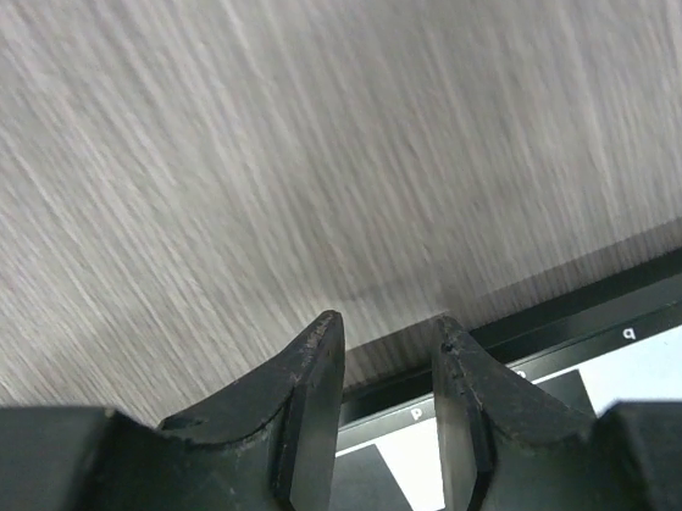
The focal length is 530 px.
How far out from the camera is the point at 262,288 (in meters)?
0.16

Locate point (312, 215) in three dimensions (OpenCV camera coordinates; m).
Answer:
(-0.007, -0.011, 0.152)

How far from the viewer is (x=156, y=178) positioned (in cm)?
15.3

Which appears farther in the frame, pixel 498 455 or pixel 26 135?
pixel 26 135

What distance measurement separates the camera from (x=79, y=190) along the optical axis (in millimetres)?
157

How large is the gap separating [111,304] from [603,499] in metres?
0.16

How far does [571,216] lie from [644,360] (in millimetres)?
46

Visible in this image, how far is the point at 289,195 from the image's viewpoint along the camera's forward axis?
15.0cm

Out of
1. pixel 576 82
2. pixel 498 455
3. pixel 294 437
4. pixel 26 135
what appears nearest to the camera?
pixel 498 455

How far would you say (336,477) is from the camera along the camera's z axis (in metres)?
0.17

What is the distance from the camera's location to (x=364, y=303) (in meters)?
0.16

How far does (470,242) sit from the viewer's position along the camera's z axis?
0.15m

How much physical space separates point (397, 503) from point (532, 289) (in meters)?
0.08

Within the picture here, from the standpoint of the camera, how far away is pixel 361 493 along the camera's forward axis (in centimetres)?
17.3

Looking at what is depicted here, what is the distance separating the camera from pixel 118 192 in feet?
0.51

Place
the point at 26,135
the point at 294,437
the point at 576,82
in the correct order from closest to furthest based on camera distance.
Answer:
the point at 294,437 < the point at 576,82 < the point at 26,135

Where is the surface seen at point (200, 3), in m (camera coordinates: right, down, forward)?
(-0.035, -0.063, 0.137)

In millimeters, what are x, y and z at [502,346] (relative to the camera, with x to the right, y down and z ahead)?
(46, 26, 147)

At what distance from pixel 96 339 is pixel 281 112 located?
0.09m

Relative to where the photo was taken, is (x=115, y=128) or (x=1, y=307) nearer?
(x=115, y=128)

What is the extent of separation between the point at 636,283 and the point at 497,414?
3.47 inches

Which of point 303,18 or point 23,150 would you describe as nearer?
point 303,18

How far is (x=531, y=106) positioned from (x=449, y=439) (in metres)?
0.09
